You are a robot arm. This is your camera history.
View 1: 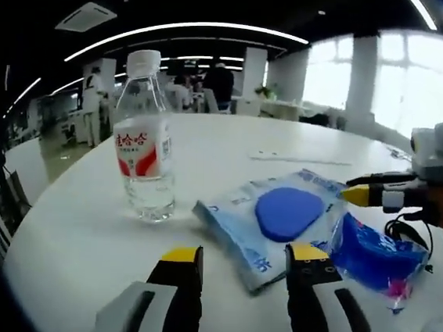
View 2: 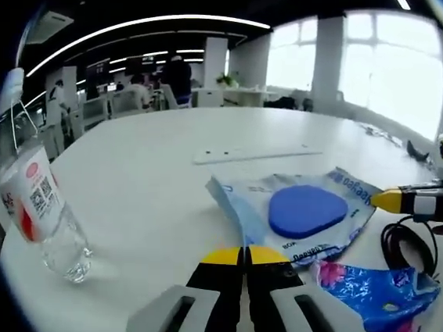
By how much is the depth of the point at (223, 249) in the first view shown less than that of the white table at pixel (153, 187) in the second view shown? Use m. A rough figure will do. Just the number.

0.06

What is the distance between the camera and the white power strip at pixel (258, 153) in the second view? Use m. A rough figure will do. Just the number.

0.32

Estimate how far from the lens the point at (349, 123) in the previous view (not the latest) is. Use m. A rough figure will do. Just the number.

1.04

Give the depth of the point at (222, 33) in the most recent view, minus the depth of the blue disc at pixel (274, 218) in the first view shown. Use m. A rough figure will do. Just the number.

3.93

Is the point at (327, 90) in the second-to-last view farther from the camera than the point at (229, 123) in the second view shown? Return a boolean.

True

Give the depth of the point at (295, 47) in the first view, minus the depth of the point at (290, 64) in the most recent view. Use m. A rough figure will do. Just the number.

0.95

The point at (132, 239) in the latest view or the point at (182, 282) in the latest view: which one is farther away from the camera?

point at (132, 239) in the latest view

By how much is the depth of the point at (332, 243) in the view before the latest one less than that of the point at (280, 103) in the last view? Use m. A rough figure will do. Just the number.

2.14

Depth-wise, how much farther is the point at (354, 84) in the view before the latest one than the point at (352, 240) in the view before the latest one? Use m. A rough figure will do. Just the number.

1.86

